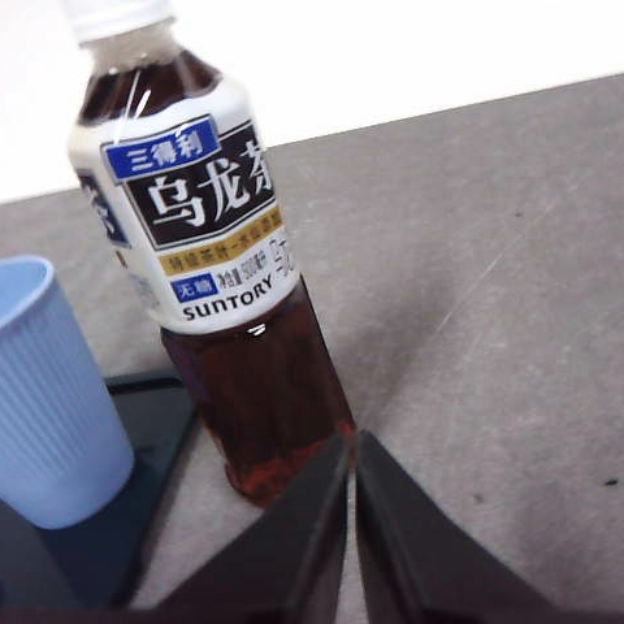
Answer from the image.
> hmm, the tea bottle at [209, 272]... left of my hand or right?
Measured against the claw, the tea bottle at [209, 272] lies left.
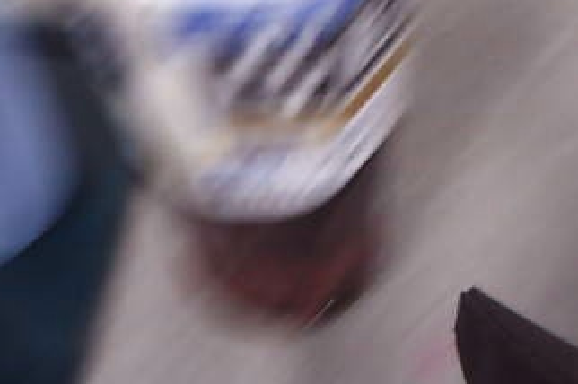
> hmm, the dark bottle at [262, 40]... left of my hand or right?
Measured against the claw, the dark bottle at [262, 40] lies right.
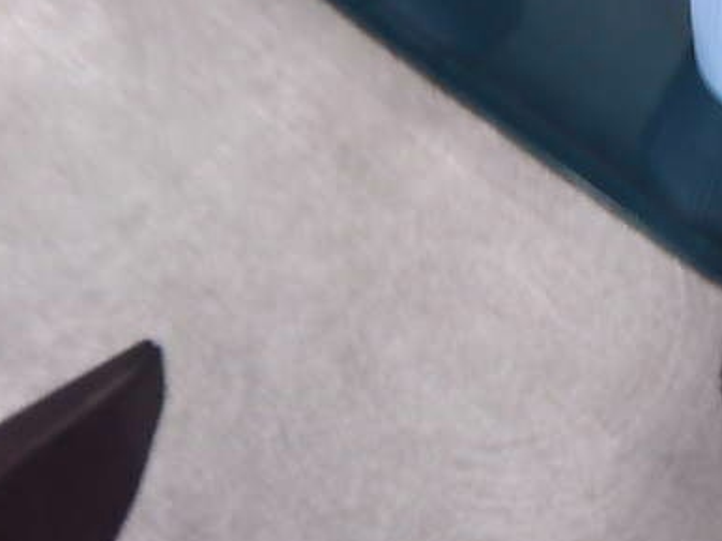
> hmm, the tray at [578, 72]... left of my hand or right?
Measured against the claw, the tray at [578, 72] lies right.
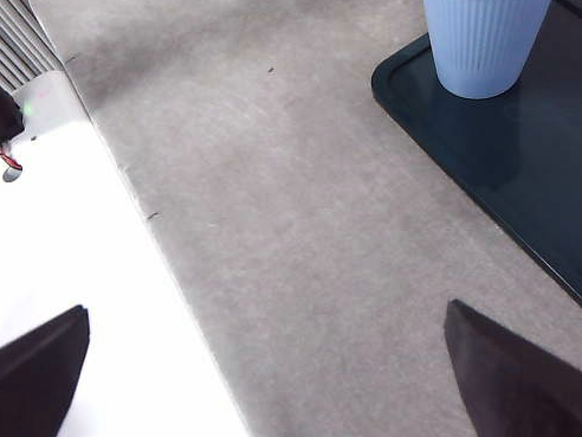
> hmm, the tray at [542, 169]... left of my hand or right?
Measured against the claw, the tray at [542, 169] lies right.
